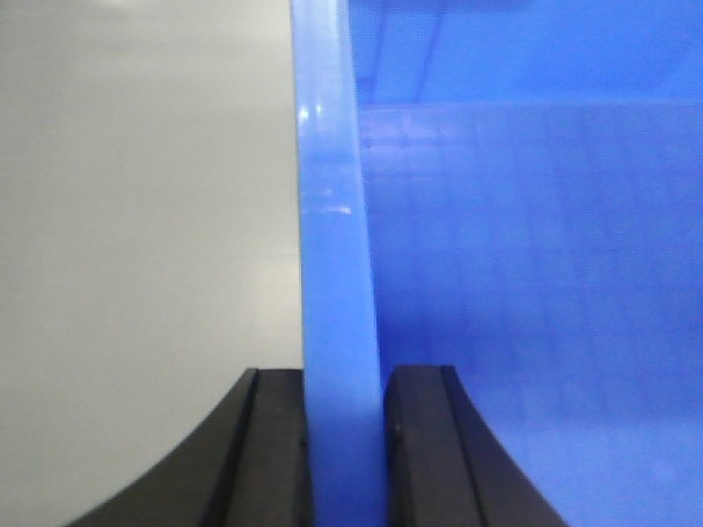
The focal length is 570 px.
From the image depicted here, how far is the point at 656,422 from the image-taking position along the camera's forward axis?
0.281m

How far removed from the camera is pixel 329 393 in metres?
0.101

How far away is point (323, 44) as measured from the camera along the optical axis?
0.372ft

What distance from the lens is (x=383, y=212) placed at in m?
0.325

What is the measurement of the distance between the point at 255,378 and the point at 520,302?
20.0cm

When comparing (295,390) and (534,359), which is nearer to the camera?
(295,390)

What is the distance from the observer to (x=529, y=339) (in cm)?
27.2

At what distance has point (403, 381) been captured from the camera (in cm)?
10.3

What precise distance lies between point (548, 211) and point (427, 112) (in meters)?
0.081

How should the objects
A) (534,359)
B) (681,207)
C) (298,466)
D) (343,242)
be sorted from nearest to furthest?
(298,466) < (343,242) < (534,359) < (681,207)

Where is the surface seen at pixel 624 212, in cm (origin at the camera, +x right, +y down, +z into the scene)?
(14.3, -2.7, 30.6)

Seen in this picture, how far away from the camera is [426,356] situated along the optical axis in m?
0.283

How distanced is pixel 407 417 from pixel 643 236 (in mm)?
265

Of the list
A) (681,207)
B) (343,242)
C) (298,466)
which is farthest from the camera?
(681,207)

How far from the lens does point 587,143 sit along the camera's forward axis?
0.316m

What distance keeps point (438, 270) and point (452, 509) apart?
9.04 inches

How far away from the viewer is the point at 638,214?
1.021 ft

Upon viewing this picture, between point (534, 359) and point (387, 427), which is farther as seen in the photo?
point (534, 359)

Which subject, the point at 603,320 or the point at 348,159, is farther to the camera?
the point at 603,320

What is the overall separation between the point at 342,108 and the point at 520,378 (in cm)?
20.2

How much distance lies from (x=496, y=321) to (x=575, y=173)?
0.095m

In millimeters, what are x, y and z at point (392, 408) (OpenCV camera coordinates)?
(7, 25, 99)

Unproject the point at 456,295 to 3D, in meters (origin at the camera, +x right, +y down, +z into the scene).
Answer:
(0.053, 0.016, 0.290)
